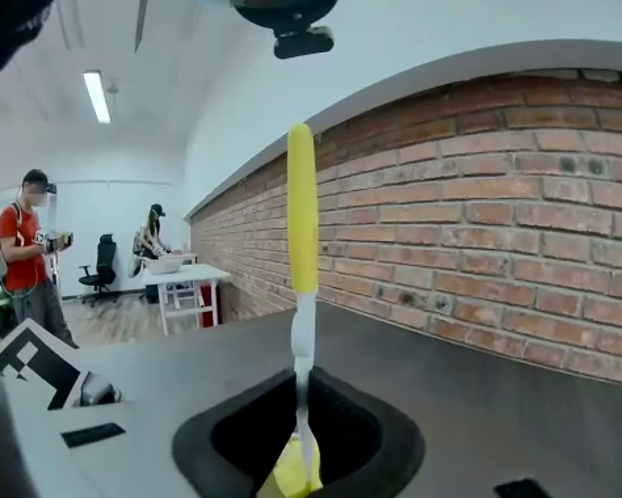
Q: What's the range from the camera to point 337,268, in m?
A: About 0.684 m from the camera.
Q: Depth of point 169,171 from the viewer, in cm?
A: It's about 296.6 cm away.
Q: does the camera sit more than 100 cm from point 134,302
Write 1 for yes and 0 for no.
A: 1
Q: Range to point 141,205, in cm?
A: 271.1 cm, roughly.
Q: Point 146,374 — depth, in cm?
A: I'd say 27.9 cm.
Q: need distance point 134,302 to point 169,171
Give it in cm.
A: Just about 243.8 cm.
